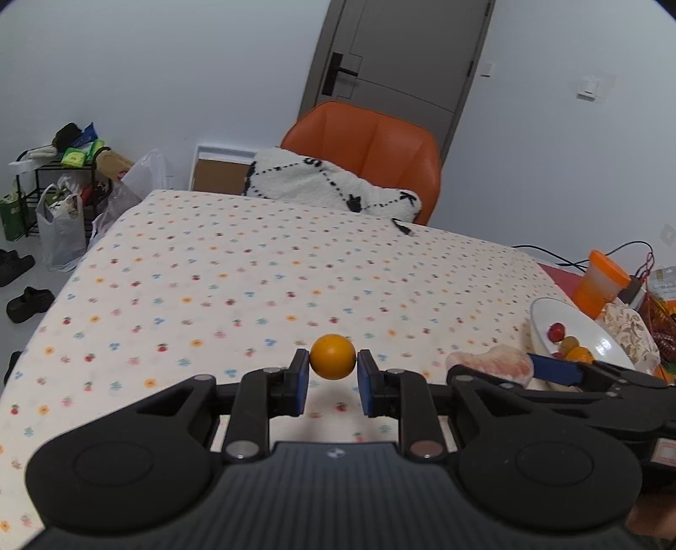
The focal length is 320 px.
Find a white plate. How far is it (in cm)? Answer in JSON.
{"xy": [548, 312], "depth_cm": 33.2}
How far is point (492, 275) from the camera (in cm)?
43.9
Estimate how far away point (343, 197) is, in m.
0.80
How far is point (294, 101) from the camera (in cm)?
137.9
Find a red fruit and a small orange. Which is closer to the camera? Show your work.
Red fruit: pixel (557, 331), depth ~ 31.1 cm
Small orange: pixel (332, 354), depth ~ 15.2 cm
Compare the depths: 15.2 < 31.1
Closer to the camera: small orange
